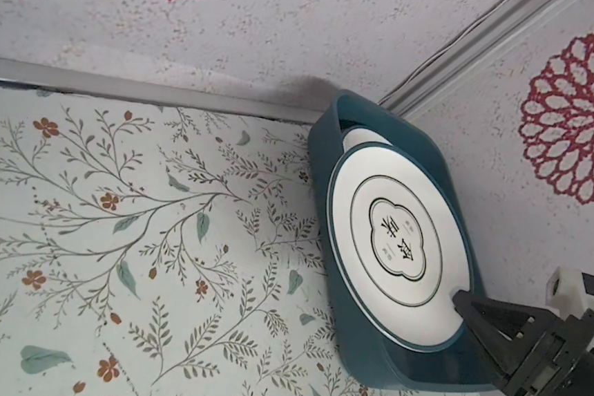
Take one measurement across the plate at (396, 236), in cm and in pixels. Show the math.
True size: about 18.0 cm
Edge pixels: (350, 149), (448, 345)
Apparent size = sqrt((448 - 350)^2 + (345 - 149)^2) = 219 px
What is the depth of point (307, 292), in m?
0.508
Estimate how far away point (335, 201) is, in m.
0.368
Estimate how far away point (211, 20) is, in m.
0.476
